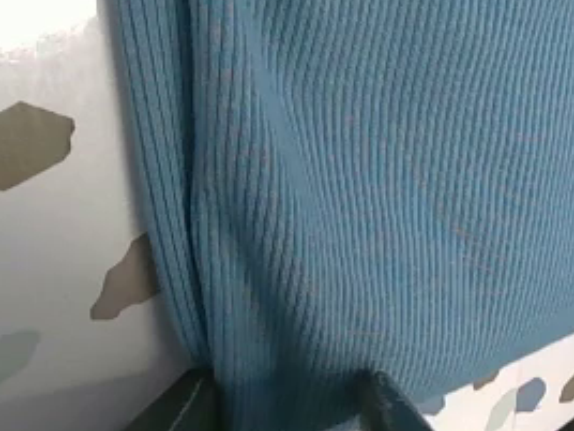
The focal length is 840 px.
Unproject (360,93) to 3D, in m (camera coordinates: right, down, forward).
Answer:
(0.012, -0.019, 0.132)

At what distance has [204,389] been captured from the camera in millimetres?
130

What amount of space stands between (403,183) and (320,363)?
0.03 m

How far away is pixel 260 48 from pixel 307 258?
34 millimetres

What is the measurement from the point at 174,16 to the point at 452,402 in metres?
0.13

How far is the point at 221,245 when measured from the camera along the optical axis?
0.13 meters

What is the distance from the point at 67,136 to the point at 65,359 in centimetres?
3.6

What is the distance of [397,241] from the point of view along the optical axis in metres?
0.14

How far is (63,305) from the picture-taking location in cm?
12.8

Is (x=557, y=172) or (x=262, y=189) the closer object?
(x=262, y=189)

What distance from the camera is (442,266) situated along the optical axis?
0.491 feet

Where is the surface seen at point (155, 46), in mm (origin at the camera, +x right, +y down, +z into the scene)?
(-18, -23, 117)

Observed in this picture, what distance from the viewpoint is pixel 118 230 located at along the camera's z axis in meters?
0.13

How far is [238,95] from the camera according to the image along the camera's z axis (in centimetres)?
12.1

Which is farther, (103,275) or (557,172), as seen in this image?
(557,172)

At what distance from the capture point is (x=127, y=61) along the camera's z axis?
0.12 m

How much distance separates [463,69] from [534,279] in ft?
0.16

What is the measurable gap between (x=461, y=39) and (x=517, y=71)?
1.4 centimetres

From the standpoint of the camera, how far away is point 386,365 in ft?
0.49

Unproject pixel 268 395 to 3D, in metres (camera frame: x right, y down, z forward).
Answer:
(-0.003, 0.032, 0.147)
